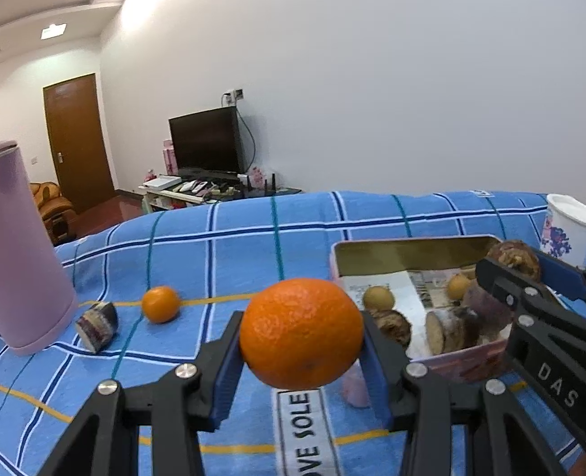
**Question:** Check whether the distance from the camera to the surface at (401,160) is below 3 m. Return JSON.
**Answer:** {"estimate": true}

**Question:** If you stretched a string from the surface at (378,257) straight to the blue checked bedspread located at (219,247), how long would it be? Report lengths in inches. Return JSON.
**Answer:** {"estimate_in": 7.0}

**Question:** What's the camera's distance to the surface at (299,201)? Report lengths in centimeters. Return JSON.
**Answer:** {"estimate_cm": 34.2}

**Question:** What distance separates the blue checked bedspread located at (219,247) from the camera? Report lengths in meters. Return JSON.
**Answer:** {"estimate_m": 0.311}

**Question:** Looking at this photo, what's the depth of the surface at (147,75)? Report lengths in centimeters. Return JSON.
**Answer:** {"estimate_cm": 216.7}

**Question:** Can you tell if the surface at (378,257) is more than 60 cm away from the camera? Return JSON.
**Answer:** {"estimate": false}

